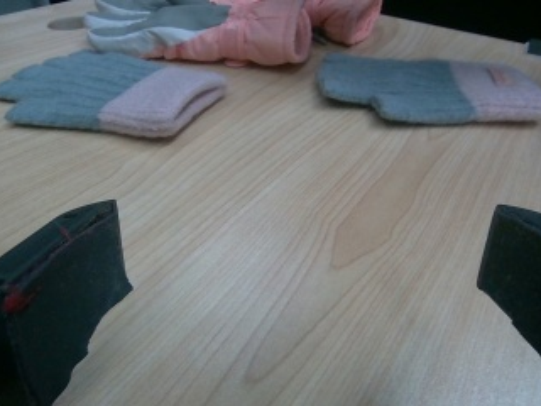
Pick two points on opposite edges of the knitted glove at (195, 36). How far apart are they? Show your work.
Physical span ~ 18.7 cm
Endpoints: (89, 41), (310, 31)
Span in the image = sqrt((310 - 89)**2 + (41 - 31)**2) = 221 px
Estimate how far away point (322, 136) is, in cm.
23.6
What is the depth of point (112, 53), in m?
0.305
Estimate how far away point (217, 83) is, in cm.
25.9
